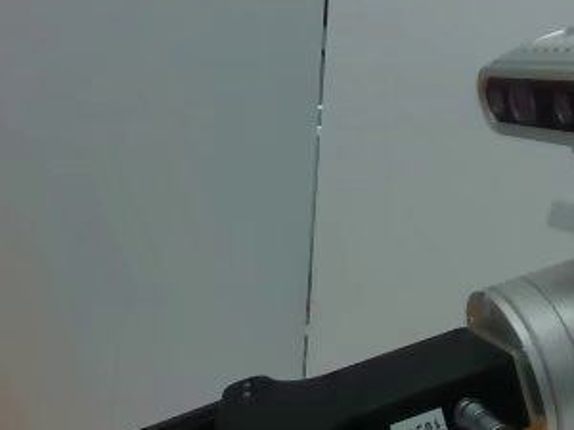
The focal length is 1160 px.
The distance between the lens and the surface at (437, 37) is 35.5 inches.
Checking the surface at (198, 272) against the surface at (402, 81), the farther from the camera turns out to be the surface at (402, 81).
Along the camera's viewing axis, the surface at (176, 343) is 30.1 inches out.
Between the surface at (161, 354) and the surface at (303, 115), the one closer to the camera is the surface at (161, 354).
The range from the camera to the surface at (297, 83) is 35.6 inches.
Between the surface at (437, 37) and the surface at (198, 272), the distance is 10.6 inches.
